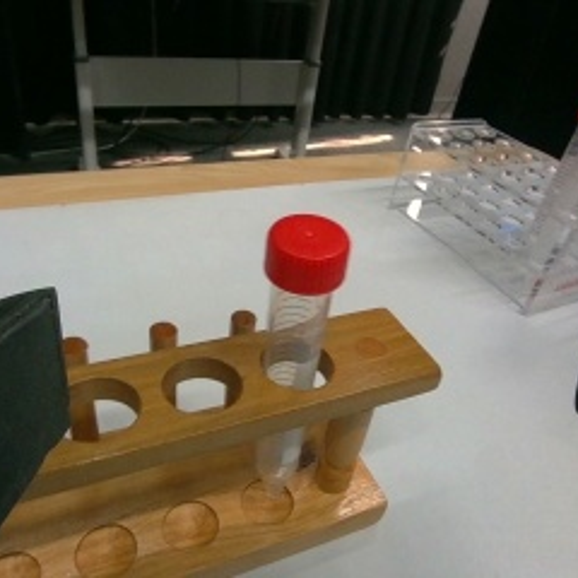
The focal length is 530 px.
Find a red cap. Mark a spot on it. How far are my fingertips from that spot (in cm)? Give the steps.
Where the fingertips would meet: pixel (316, 325), depth ~ 11.4 cm
Red cap: pixel (309, 242), depth ~ 12.6 cm
Forward = object depth - fingertip depth = 12.6 - 11.4 = 1.2 cm
Right of the fingertips ~ -0.1 cm
Down from the fingertips ~ -1.9 cm
Straight-line distance = sqrt(forward**2 + right**2 + down**2) = sqrt(1.2**2 + (-0.1)**2 + (-1.9)**2) = 2.2 cm
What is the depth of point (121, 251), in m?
0.348
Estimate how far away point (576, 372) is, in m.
0.307
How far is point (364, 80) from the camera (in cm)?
237.3
